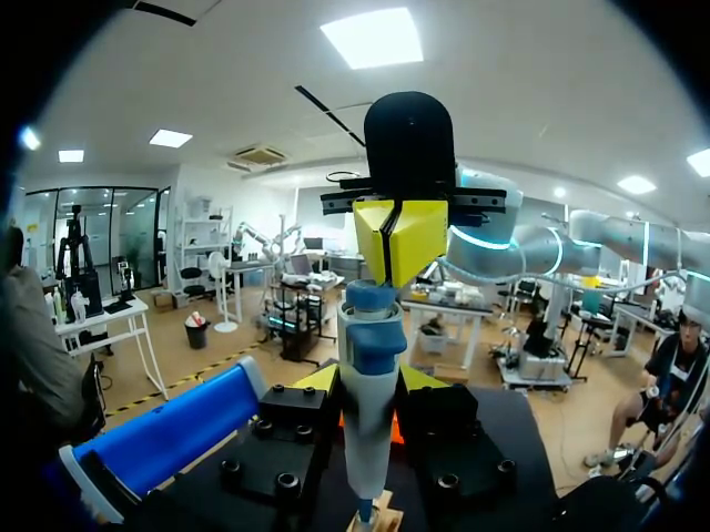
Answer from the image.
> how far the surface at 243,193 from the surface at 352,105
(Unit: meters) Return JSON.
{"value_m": 3.828}
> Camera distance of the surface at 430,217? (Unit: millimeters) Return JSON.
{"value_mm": 86}
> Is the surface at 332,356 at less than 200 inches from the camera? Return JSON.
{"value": true}
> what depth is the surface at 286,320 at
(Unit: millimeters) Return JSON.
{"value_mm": 2428}
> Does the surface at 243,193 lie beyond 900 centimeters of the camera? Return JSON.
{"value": false}
